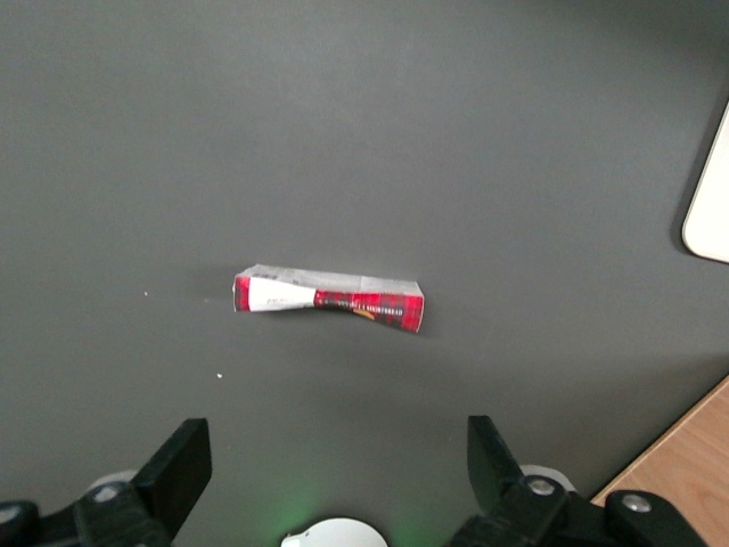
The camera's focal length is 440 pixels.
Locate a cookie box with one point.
(330,300)
